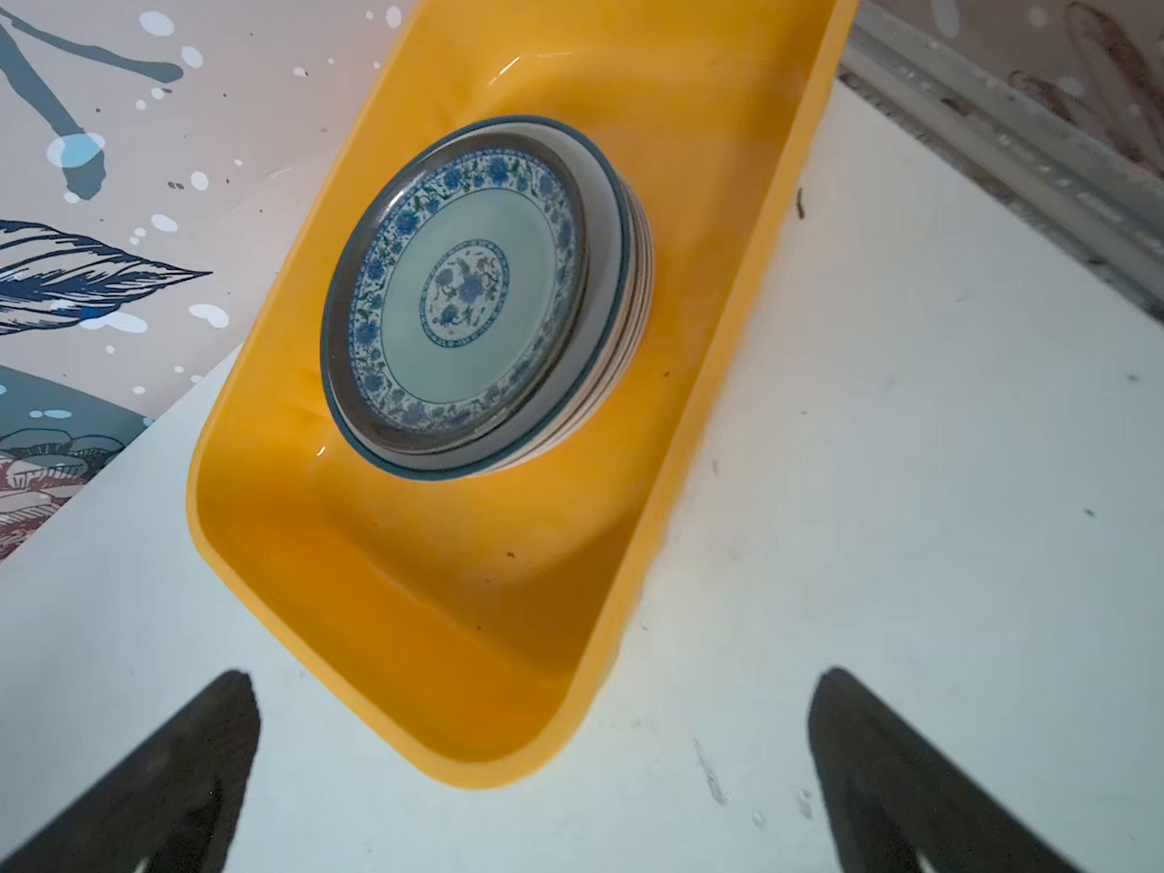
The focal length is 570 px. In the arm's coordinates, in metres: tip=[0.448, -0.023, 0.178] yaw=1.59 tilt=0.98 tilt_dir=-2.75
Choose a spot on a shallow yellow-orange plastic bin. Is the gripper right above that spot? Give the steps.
Shallow yellow-orange plastic bin: at (450, 598)
Spot straight below the gripper: (722, 665)
Offset right in the image ≈ -0.128 m
Offset up in the image ≈ 0.027 m
Image right, in the arm's axes = (cos(yaw), sin(yaw)) = (cos(1.59), sin(1.59)) = (-0.019, 1.000)
Image up, in the arm's axes = (-sin(yaw), cos(yaw)) = (-1.000, -0.019)
Move = offset right · image right + offset up · image up = -0.128 · (-0.019, 1.000) + 0.027 · (-1.000, -0.019) = (-0.025, -0.129) m
Target = tip + move = (0.448, -0.023) + (-0.025, -0.129) = (0.423, -0.152) m
Length of the move = √((-0.025)² + (-0.129)²) = 0.131 m
Lined up (within 0.02 m)? 0.131 ≥ 0.02, so no
